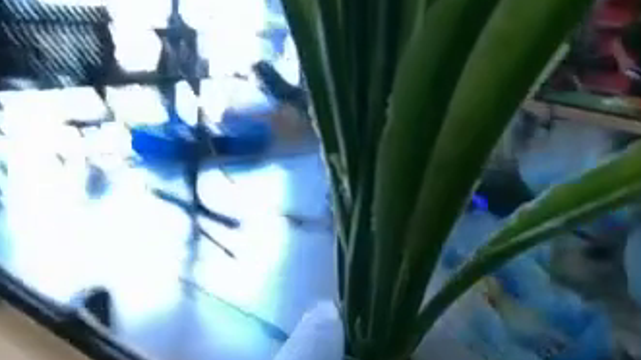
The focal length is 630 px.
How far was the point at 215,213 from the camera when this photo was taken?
144.52 inches

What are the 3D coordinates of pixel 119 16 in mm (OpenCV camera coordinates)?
(-787, -636, 2502)

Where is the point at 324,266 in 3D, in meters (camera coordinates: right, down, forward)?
(0.020, 0.437, 3.159)

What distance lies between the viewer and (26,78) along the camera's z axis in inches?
90.99

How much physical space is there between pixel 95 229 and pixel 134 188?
72.2 centimetres

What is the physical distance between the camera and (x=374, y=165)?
8.6 centimetres

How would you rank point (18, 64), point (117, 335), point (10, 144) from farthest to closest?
point (10, 144) > point (18, 64) > point (117, 335)

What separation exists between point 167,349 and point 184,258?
0.827 meters

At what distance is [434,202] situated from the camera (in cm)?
8.3

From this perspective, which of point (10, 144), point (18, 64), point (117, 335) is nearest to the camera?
point (117, 335)

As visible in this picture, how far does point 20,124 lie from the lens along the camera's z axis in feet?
12.370

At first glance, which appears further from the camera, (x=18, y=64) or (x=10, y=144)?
(x=10, y=144)

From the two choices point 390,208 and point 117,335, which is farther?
point 117,335

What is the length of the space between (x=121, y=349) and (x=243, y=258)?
2544 millimetres

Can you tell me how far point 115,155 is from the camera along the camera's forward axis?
420.3 centimetres

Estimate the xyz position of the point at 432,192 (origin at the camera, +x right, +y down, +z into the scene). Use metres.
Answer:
(0.015, 0.002, 0.083)

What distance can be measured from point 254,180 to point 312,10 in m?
4.333

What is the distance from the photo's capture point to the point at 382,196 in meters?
0.084

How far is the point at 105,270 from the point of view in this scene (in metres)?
2.769

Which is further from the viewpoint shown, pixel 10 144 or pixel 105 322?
pixel 10 144

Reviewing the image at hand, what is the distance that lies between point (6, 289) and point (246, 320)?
1874 millimetres

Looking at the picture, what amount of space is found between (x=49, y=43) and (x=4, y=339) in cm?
196.4

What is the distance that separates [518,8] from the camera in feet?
0.256
